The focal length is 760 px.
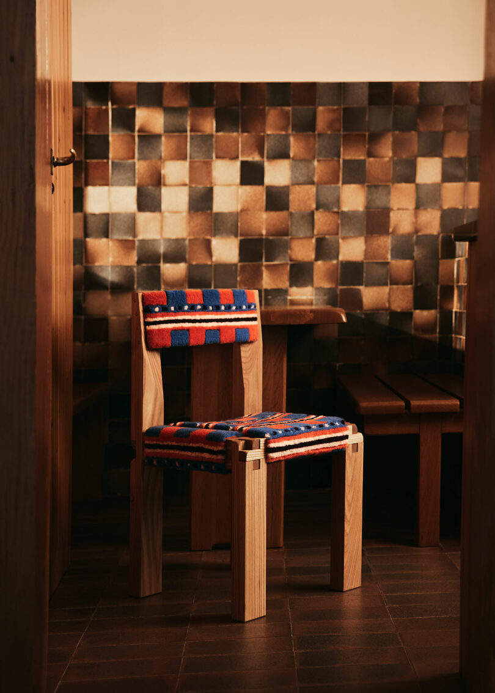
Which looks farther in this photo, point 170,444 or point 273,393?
point 273,393

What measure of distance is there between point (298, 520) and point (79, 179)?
6.16ft

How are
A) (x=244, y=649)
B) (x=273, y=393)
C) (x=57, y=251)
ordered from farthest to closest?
(x=273, y=393), (x=57, y=251), (x=244, y=649)

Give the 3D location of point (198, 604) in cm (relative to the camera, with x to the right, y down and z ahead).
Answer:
(-15, 78, 229)

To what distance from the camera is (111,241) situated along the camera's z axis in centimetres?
362

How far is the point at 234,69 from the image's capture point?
359 centimetres

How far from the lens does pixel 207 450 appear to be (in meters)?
2.18

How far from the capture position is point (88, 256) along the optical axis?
11.9 feet

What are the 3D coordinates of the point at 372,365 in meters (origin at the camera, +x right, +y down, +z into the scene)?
(0.62, 0.09, 3.73)

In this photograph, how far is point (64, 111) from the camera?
2529 mm

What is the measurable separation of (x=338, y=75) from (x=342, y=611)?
8.23 feet

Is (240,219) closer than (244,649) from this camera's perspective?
No

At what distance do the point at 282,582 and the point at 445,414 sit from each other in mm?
894

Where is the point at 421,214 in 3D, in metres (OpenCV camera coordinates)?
(0.84, -0.64, 3.68)

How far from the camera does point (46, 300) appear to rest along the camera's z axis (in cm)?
153

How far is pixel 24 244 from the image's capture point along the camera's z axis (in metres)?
1.43

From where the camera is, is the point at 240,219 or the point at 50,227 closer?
the point at 50,227

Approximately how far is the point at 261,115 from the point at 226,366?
4.69 ft

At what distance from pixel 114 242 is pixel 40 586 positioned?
7.69 ft

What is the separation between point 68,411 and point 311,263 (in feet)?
5.05

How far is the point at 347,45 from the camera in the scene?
3.62 meters

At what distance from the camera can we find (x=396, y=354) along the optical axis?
3.73 m

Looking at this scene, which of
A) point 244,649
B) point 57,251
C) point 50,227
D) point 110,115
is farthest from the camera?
point 110,115
